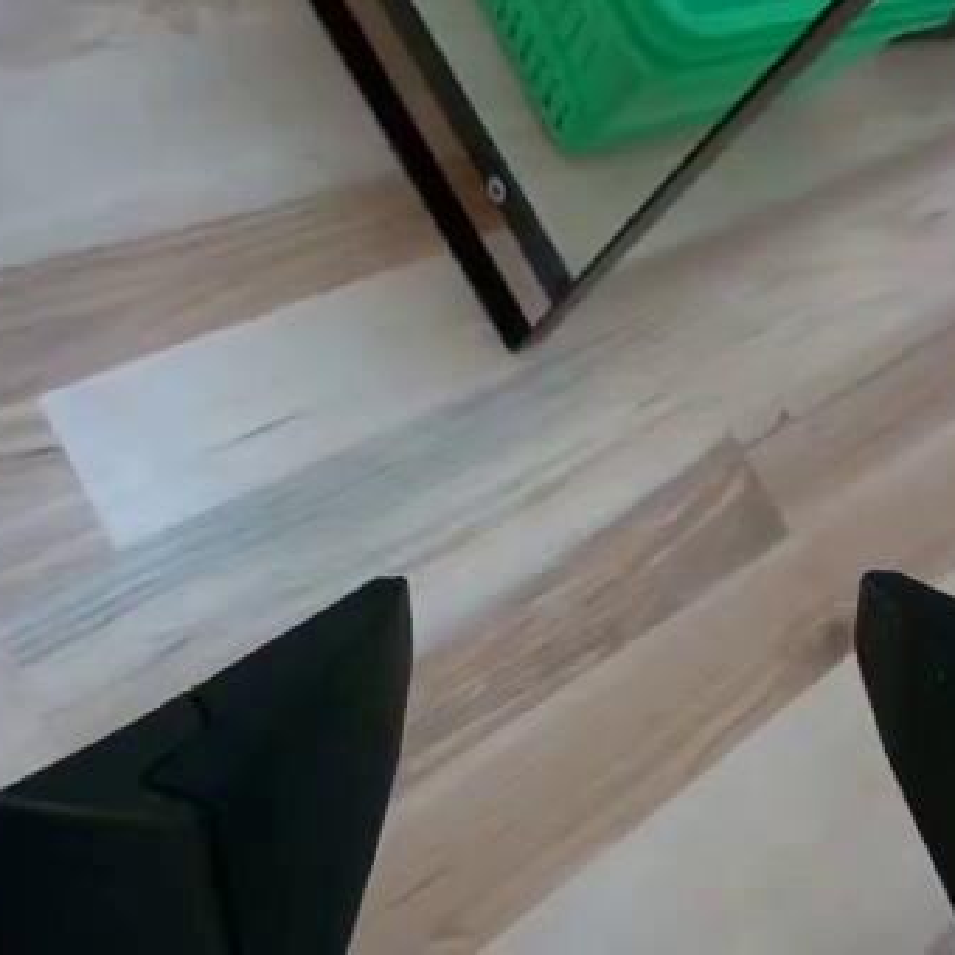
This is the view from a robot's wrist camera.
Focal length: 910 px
Measured along the approach axis, the fingertips are short of the shelf leg at <405, 130> by 0.21 m.
Measured along the approach axis, the fingertips are short of the green basket at <712, 26> by 0.12 m.
To line the gripper up with the shelf leg at <405, 130>, it needs to move 0.06 m to the left.
